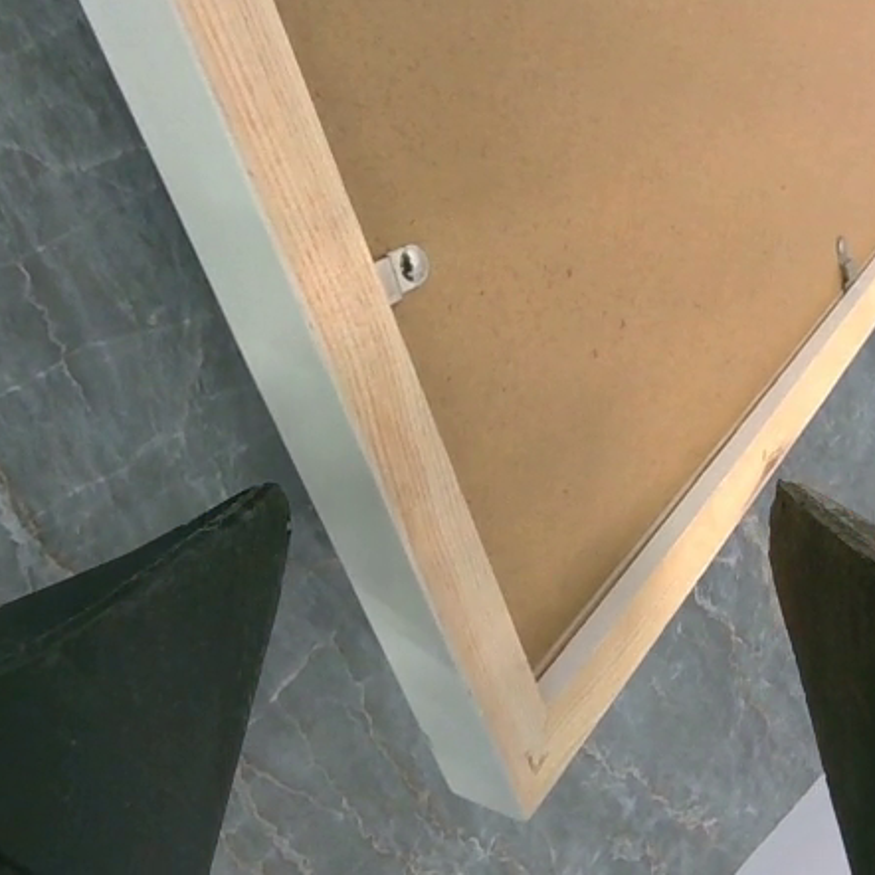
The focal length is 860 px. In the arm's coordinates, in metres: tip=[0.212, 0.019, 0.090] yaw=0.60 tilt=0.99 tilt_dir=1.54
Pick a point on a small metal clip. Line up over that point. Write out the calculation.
Small metal clip: at (404, 266)
Where the gripper would land: (302, 436)
Gap right in the image: about -0.006 m, ignoring height (the point only appears right of the landing spot because of the viewpoint)
Gap up in the image: about 0.041 m
Image right, in the arm's axes = (cos(yaw), sin(yaw)) = (cos(0.60), sin(0.60)) = (0.825, 0.565)
Image up, in the arm's axes = (-sin(yaw), cos(yaw)) = (-0.565, 0.825)
Move = gap right * image right + gap up * image up = -0.006 * (0.825, 0.565) + 0.041 * (-0.565, 0.825) = (-0.028, 0.030) m
Target = tip + move = (0.212, 0.019) + (-0.028, 0.030) = (0.184, 0.049) m
Distance to move = sqrt((-0.028)^2 + 0.030^2) = 0.041 m
Lined up already (within 0.02 m)? 0.041 >= 0.02, so no
